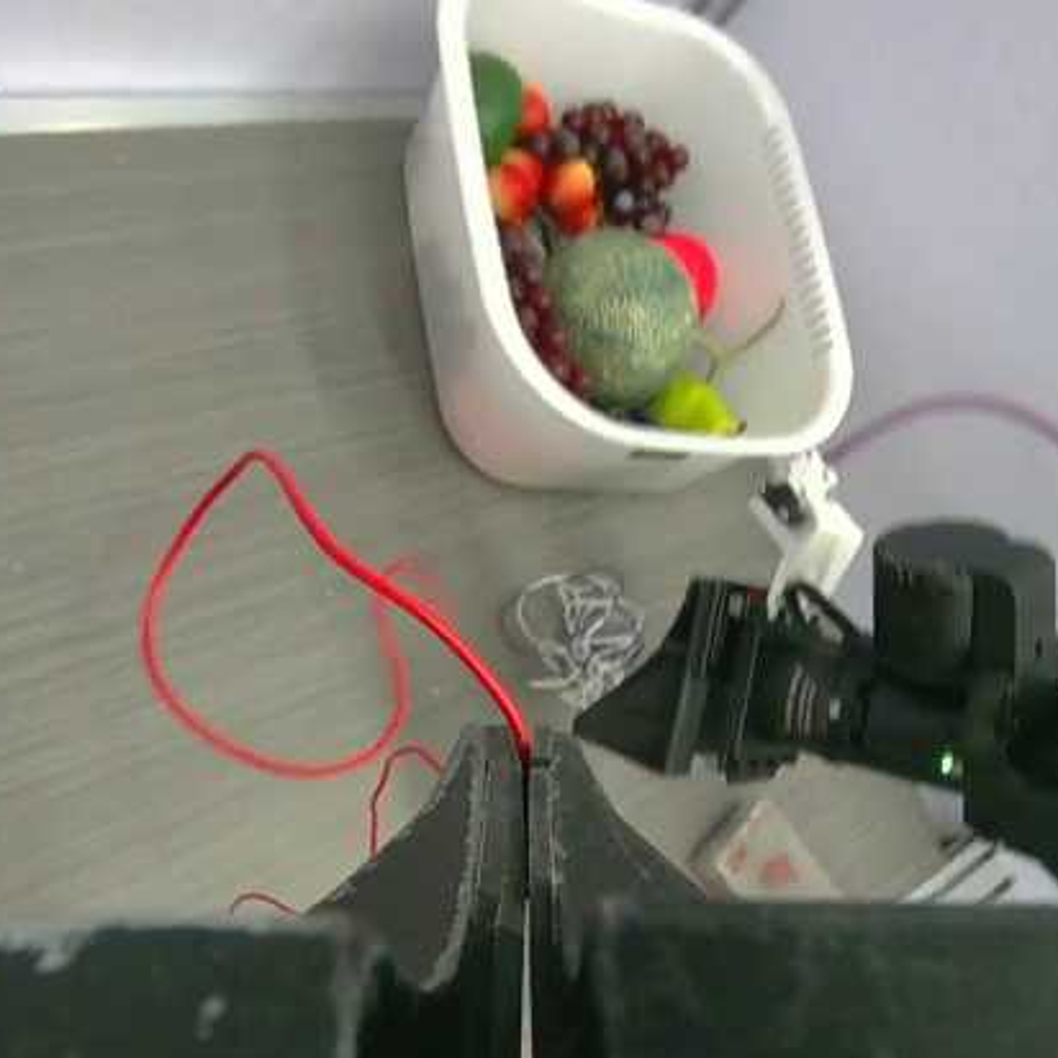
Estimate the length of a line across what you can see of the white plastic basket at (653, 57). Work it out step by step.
Physical size ~ 29.2 cm
Edges: (418, 268), (811, 202)
Size in pixels = sqrt((811 - 418)**2 + (268 - 202)**2) = 399 px
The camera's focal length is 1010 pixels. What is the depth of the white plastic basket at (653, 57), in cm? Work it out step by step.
Distance from the camera = focal length * physical size / size in pixels = 1010 * 29.2 / 399 = 73.9 cm
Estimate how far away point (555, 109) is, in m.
0.76
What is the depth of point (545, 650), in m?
0.69
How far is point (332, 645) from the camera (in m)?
0.62
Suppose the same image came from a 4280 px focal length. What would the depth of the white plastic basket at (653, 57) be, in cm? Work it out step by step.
Distance from the camera = focal length * physical size / size in pixels = 4280 * 29.2 / 399 = 313.2 cm
